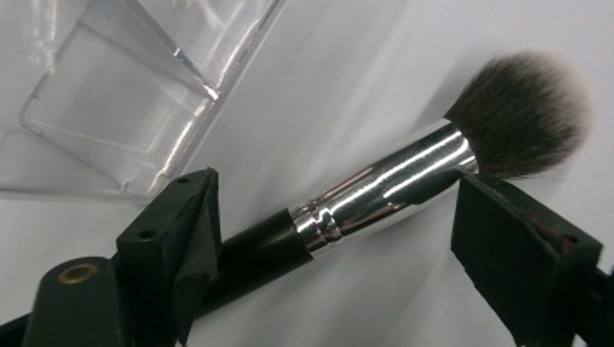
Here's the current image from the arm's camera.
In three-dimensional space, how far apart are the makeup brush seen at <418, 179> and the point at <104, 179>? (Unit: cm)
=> 9.8 centimeters
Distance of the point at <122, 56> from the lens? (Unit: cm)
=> 12.6 centimeters
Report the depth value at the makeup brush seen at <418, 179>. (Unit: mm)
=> 102 millimeters
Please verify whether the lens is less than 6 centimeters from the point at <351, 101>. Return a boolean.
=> False
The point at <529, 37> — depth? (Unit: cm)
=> 12.1 centimeters
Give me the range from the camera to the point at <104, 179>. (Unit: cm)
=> 12.2 centimeters
